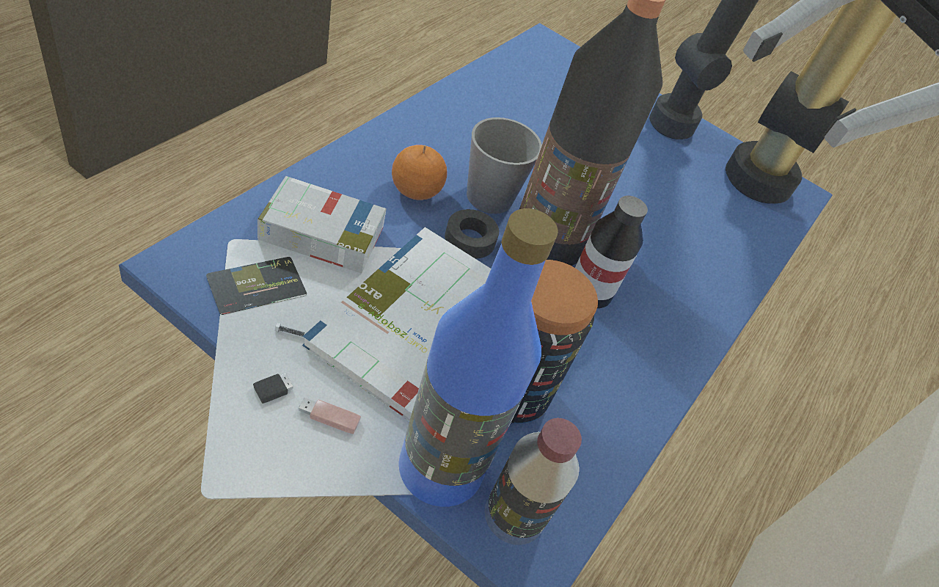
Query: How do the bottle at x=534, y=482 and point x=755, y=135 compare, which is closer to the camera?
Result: bottle at x=534, y=482
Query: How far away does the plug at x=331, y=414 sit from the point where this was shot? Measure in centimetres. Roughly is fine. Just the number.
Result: 67
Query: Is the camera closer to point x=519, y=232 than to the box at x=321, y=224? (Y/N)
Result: Y
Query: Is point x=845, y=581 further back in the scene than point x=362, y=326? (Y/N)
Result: Y
